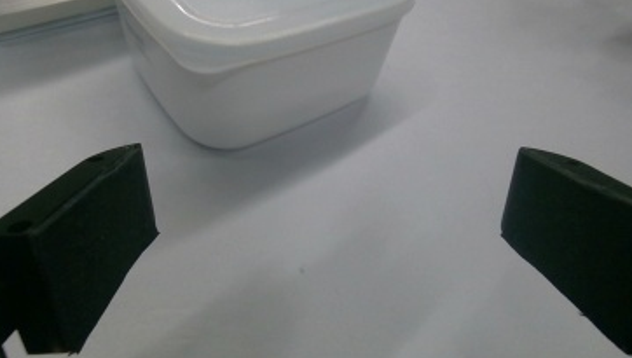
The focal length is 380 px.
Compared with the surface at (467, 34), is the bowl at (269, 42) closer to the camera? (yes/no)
Yes

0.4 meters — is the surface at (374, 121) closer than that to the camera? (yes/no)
Yes

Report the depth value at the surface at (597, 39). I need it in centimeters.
Somewhere near 31.4 centimeters.

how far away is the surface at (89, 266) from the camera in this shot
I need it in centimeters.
6.9 centimeters or so.

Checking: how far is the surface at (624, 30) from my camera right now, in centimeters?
Looks like 33.1 centimeters.

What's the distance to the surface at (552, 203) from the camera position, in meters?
The camera is 0.079 meters from the surface at (552, 203).

